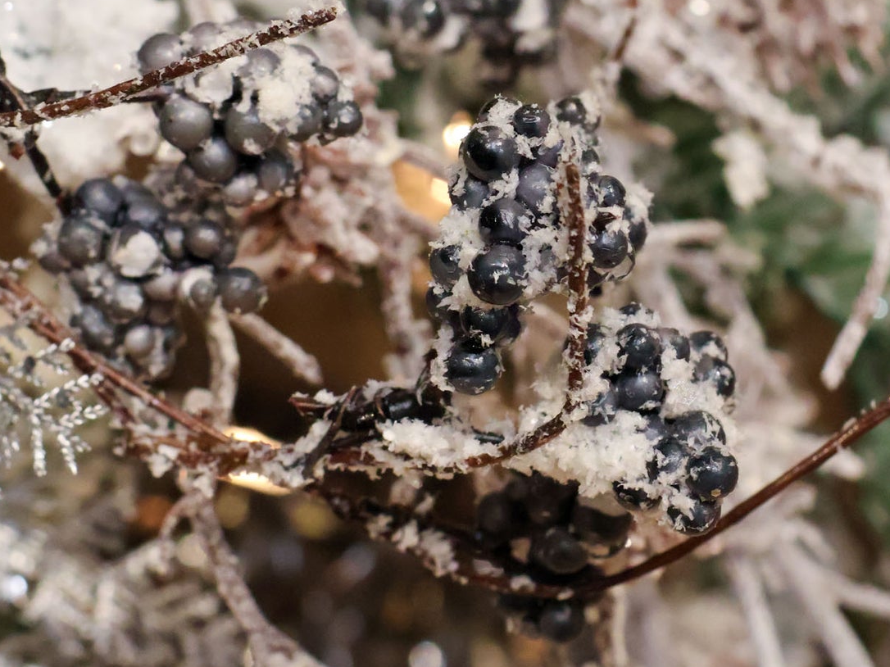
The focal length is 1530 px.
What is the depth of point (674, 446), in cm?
24.6
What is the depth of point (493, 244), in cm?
24.0
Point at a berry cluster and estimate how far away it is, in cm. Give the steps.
Position in the image: (519, 232)
Endpoints: (445, 384), (583, 101)
Apparent size = sqrt((583 - 445)^2 + (384 - 101)^2) = 315 px
Real size: about 5.0 cm
Distance from the camera = focal length * real size / apparent size = 1530 * 5.0 / 315 = 24.3 cm
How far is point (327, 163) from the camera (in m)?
0.293
